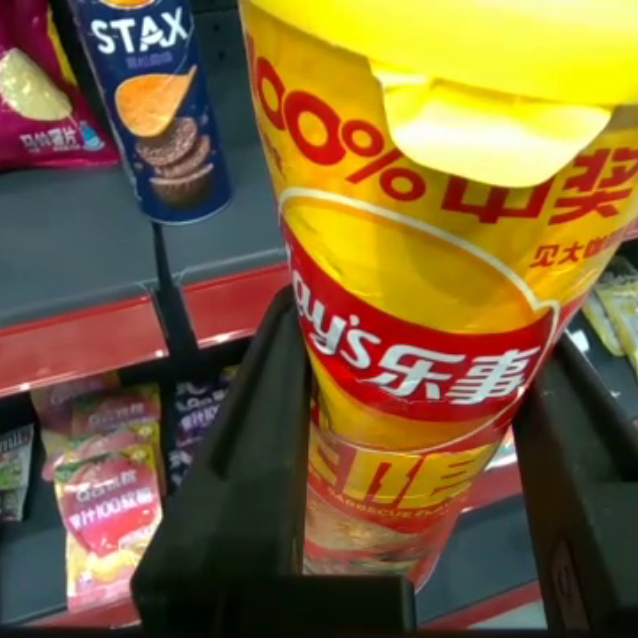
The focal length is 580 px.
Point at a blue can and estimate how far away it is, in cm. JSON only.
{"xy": [137, 32], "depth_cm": 30.2}
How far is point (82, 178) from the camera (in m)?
0.436
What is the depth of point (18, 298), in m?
0.341
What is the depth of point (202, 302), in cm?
35.2
